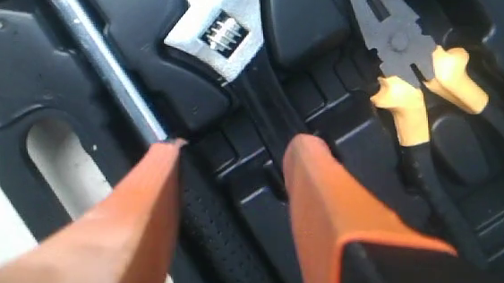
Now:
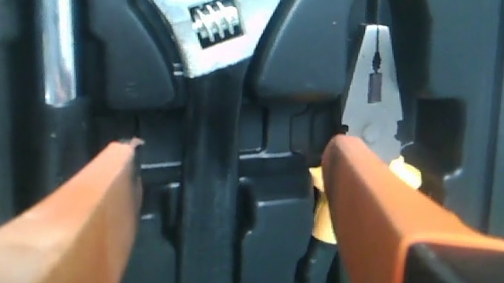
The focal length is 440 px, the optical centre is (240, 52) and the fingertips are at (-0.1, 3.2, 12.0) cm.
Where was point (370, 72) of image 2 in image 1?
out of view
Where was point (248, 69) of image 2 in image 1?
[268, 53]
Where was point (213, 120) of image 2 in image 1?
[264, 103]
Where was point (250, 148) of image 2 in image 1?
[316, 106]
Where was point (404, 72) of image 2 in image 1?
out of view
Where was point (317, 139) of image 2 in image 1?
[365, 71]
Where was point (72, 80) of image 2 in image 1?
[156, 126]
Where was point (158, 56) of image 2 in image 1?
[201, 81]
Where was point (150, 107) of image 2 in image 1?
[217, 116]
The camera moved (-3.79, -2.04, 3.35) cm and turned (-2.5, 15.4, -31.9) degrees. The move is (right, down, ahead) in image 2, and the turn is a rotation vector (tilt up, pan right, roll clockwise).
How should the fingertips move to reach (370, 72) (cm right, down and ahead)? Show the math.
In image 1: out of view, so can't triangulate
Estimated depth ≈ 16.5 cm
Right of the camera = (x − centre x) × depth / focal length = (370 − 240) × 16.5 / 440 = 4.9 cm
Down from the camera = (y − centre y) × depth / focal length = (72 − 52) × 16.5 / 440 = 0.8 cm
From the fingertips = (right, down, depth) − fingertips = (4.9, 0.8, 16.5) − (-0.1, 3.2, 12.0) = (5.0, -2.4, 4.5) cm
Would closing now pinch that exact spot? no
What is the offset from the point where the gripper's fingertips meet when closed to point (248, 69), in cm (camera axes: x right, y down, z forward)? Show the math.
In image 1: (268, 53)
Lens distortion: small
With the camera's turn undone = (268, 53) rotated by (2.5, -15.4, 31.9) degrees = (155, 17)
Parallax in x = 155 − 248 = -93 px
Pixels from centre = 155 − 240 = -85 px
Depth = (focal length × move right − pixels from centre × move ahead) / parallax = (440 × (-3.79) − (-85) × 3.35) / (-93) = (-1667.6 − (-284.75)) / (-93) = -1382.85 / (-93) = 14.9 cm
Right of the camera = (x − centre x) × depth / focal length = (248 − 240) × 14.9 / 440 = 0.3 cm
Down from the camera = (y − centre y) × depth / focal length = (69 − 52) × 14.9 / 440 = 0.6 cm
From the fingertips = (right, down, depth) − fingertips = (0.3, 0.6, 14.9) − (-0.1, 3.2, 12.0) = (0.4, -2.6, 2.9) cm
Would closing now pinch that exact spot? no
